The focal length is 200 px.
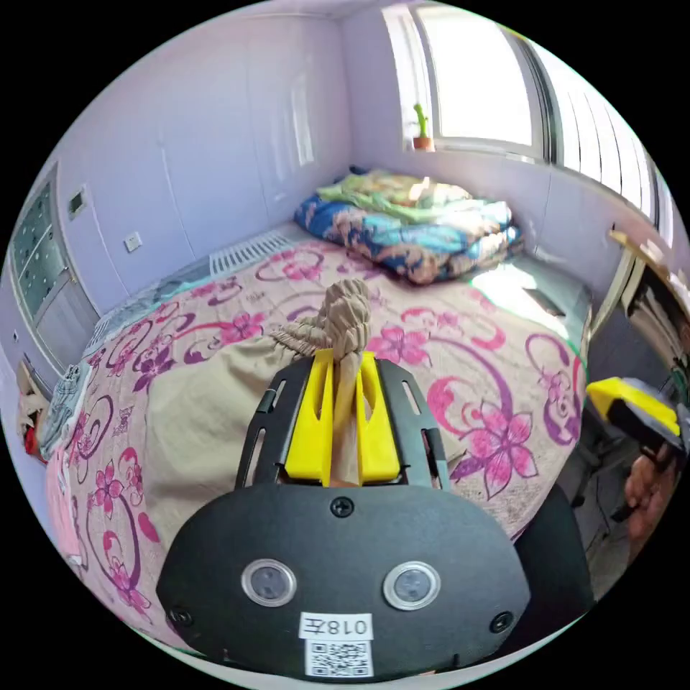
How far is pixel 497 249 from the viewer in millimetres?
524

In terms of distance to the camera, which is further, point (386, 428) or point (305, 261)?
point (305, 261)

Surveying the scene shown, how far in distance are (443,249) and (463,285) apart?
0.381ft

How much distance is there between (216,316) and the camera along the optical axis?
1.611 ft

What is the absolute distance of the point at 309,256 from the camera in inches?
28.17

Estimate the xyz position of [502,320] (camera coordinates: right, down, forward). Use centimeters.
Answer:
(35.3, -7.1, 38.2)

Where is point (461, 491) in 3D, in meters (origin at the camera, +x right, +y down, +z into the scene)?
(0.129, 0.160, 0.175)

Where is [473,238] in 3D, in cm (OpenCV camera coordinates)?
(36.7, -33.1, 47.0)

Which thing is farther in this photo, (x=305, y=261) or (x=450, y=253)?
(x=305, y=261)

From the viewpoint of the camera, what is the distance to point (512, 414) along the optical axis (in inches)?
9.05

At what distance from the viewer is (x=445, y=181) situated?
2.501ft

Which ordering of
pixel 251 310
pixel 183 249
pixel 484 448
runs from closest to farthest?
1. pixel 484 448
2. pixel 251 310
3. pixel 183 249

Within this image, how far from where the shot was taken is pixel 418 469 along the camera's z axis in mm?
60

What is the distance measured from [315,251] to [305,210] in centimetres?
47.7

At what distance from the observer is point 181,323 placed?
492 mm

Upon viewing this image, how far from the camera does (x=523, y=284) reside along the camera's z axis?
1.654ft

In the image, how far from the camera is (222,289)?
24.33 inches

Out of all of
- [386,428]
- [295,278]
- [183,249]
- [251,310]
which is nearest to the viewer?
[386,428]

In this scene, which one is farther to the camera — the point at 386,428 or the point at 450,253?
the point at 450,253

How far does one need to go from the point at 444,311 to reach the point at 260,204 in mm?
1347

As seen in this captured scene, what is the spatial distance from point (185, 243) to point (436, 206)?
1408mm

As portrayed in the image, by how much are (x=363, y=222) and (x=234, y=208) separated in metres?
0.97

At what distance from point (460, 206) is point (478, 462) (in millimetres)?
831
